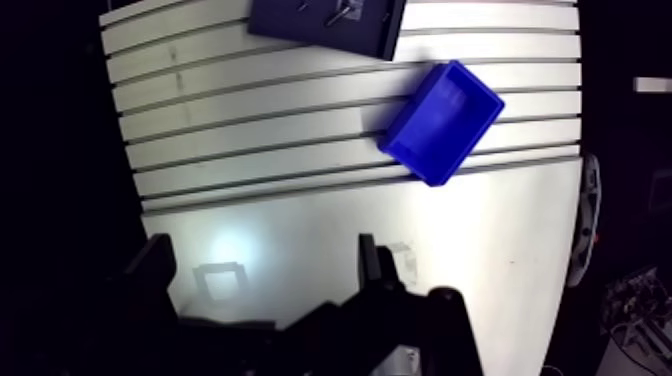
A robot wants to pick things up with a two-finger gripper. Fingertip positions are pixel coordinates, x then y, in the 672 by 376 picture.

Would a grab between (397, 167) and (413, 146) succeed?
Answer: Yes

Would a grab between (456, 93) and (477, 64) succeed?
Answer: Yes

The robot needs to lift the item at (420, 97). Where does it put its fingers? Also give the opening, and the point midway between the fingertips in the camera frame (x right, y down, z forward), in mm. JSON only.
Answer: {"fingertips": [[420, 67], [446, 89]], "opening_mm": 49, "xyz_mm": [143, -168, 508]}

